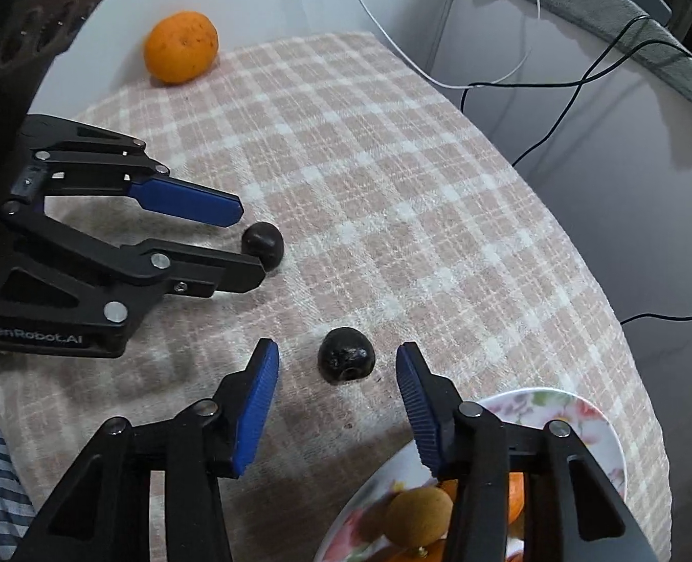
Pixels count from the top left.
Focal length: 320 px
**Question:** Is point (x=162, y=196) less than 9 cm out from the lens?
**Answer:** no

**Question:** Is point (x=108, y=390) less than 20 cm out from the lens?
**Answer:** yes

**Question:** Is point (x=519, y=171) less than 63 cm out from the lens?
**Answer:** yes

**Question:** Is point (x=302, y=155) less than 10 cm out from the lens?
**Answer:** no

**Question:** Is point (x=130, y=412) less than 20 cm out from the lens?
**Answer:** yes

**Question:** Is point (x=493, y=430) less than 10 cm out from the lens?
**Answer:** yes

